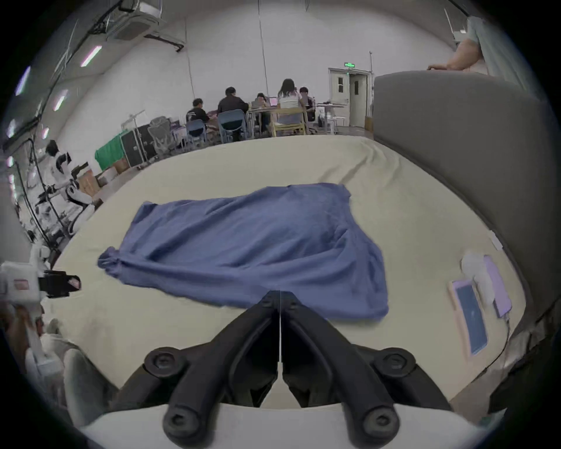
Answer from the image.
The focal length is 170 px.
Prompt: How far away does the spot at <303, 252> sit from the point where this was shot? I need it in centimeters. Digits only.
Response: 27.6

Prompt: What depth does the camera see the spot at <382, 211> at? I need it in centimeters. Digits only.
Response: 36.7

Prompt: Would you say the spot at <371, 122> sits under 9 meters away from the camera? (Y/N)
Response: Y

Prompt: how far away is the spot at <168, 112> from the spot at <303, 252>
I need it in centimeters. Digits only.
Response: 729.5

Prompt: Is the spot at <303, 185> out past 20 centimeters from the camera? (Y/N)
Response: Y

